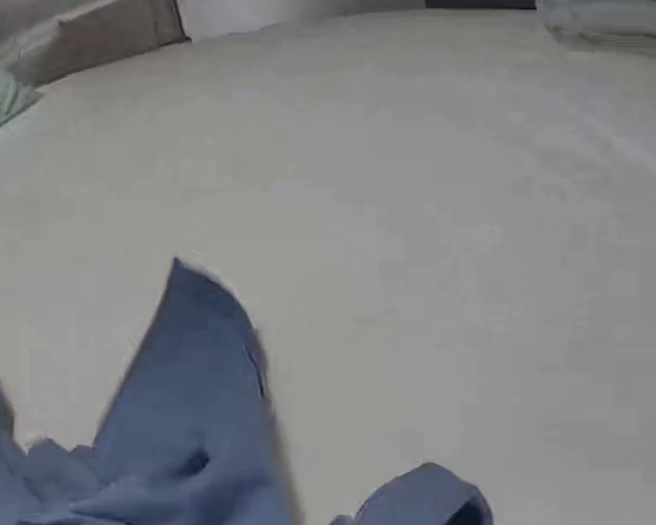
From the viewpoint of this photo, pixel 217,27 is 99.9 inches away.
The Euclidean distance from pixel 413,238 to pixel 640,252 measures 5.3 inches.
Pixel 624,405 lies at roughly 6.6 inches from the camera.
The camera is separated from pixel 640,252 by 9.5 inches.
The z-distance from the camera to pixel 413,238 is 11.0 inches.
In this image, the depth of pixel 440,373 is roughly 7.8 inches.
